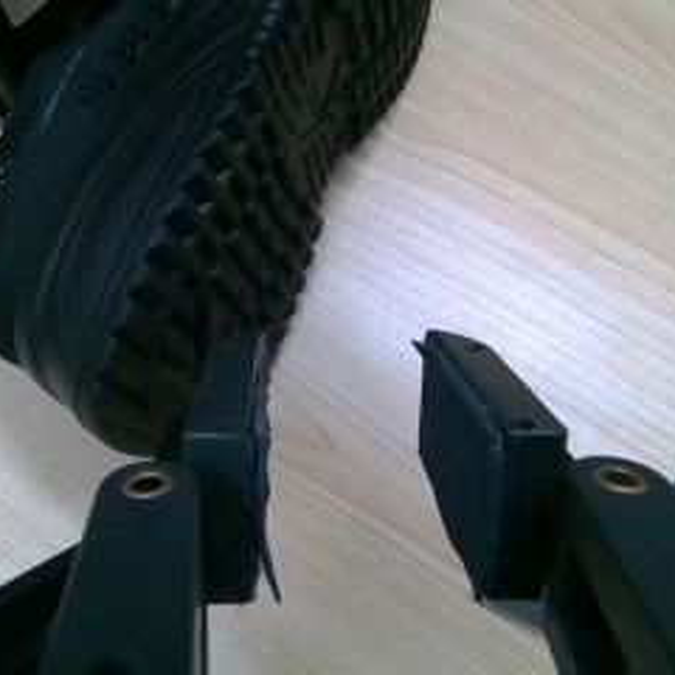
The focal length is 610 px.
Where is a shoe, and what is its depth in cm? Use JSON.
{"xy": [113, 240], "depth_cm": 14.1}
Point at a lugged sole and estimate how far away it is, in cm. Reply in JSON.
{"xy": [198, 282], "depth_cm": 15.3}
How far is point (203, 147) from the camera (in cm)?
14.3
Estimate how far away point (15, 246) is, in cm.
16.0
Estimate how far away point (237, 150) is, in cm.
15.2
